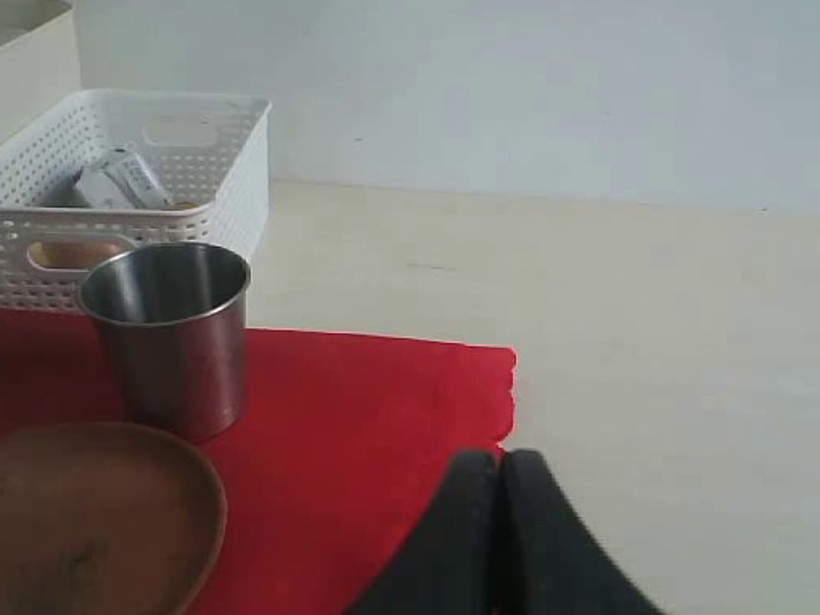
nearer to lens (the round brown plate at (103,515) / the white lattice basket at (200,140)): round brown plate
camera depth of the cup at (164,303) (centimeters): 41.8
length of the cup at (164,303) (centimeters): 9.3
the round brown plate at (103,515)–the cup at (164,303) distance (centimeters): 11.5
